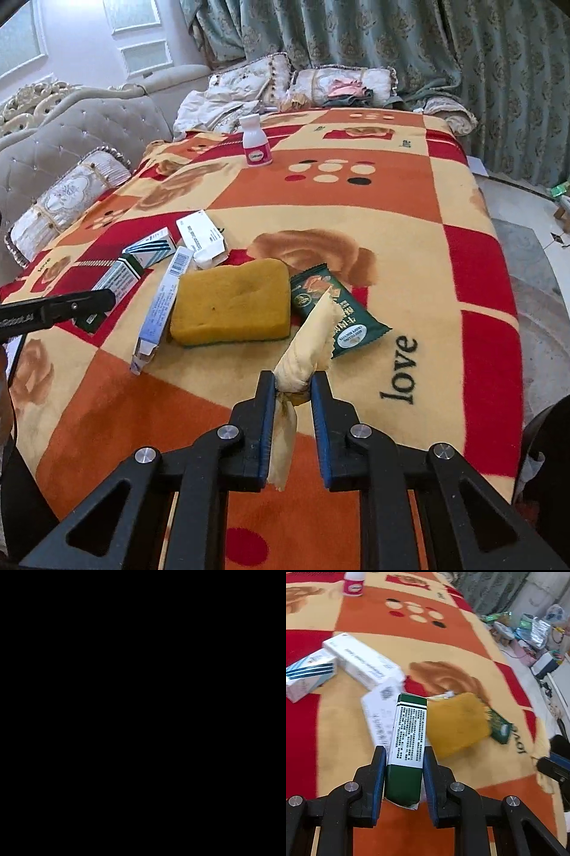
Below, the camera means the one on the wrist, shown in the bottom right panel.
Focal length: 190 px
* **camera-to-green-and-white carton at pixel 407,739 distance:** 11.8cm
* **the green-and-white carton at pixel 407,739 aperture needed:** 2.2cm
